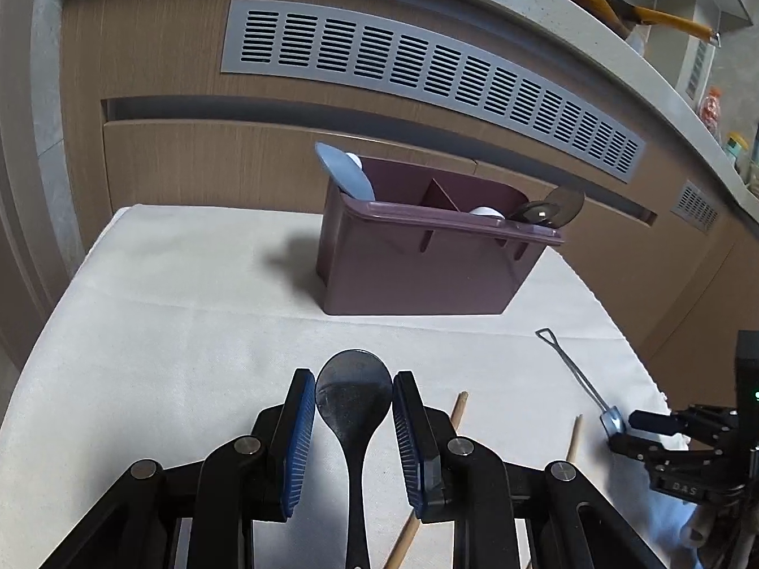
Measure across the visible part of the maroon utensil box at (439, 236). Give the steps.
Real size ~ 12.6 cm
Edges: (439, 170), (439, 314)
Apparent size = 314 - 170 = 144 px
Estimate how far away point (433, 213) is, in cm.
21.4
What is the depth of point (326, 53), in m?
0.281
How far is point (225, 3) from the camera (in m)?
0.230
